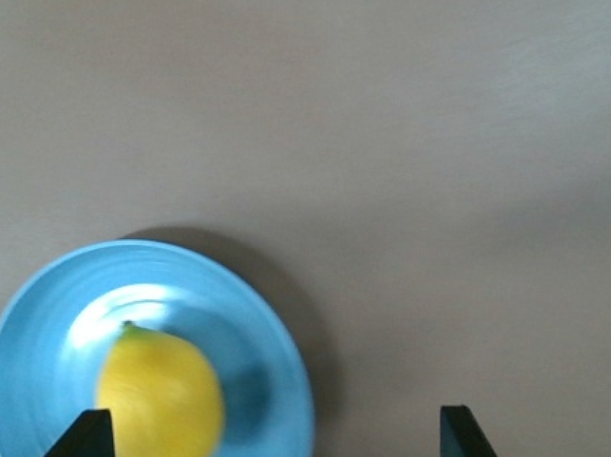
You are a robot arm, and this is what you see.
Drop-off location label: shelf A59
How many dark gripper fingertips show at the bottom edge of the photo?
Two
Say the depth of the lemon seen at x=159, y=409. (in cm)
27.1
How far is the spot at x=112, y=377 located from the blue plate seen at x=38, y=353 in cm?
7.7
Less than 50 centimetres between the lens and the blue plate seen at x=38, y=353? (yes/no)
yes
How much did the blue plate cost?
Can't tell from the photo
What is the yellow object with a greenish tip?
A lemon
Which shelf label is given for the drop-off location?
A59
